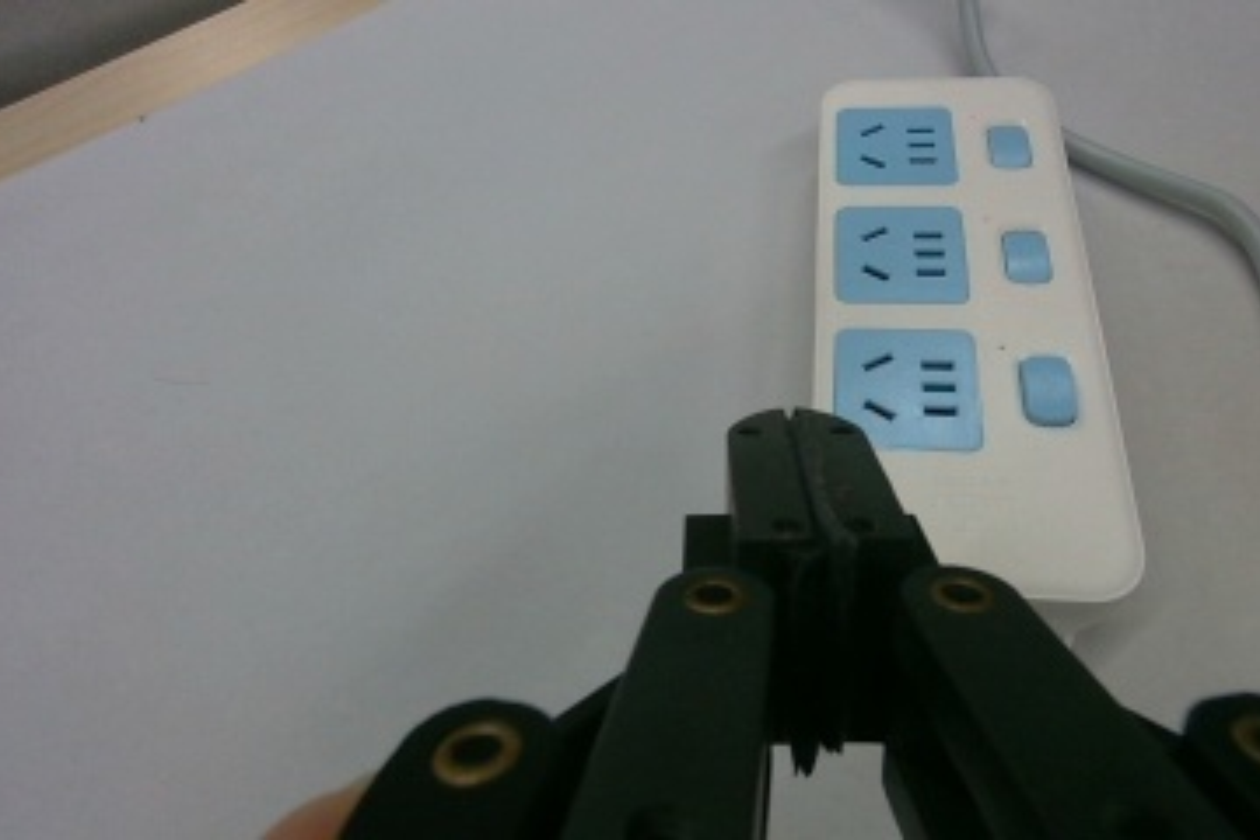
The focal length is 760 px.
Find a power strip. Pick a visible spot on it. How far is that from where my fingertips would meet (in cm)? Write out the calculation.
Where the fingertips would meet: at (792, 470), depth ~ 11.4 cm
Power strip: at (960, 365), depth ~ 18.7 cm
Forward = object depth - fingertip depth = 18.7 - 11.4 = 7.3 cm
Right of the fingertips ~ 4.8 cm
Down from the fingertips ~ -2.1 cm
Total distance = sqrt(forward**2 + right**2 + down**2) = sqrt(7.3**2 + 4.8**2 + (-2.1)**2) = 9.0 cm
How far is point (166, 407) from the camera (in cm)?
23.9
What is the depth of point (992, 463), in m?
0.174
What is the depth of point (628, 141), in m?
0.282
